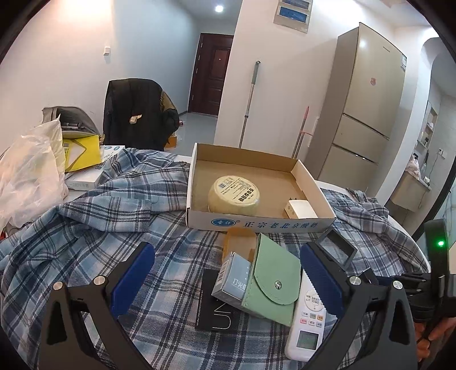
The round yellow tub — how wide is it in reality? (Unit: metres) Roughly is fine. Use a full sentence.
The real-world width of the round yellow tub is close to 0.07m.
Checking: how far is the open cardboard box from my camera right now? (Unit: metres) Roughly is fine. Use a full sentence.
From the look of it, the open cardboard box is 0.23m from the camera.
I need to know which of the fridge and the black coat is farther from the camera. Use a full sentence.
In this photo, of the fridge and the black coat, the more distant one is the black coat.
Need the farther of the black booklet and the black framed display case from the camera. Use a full sentence.
Of the black booklet and the black framed display case, the one with the larger depth is the black framed display case.
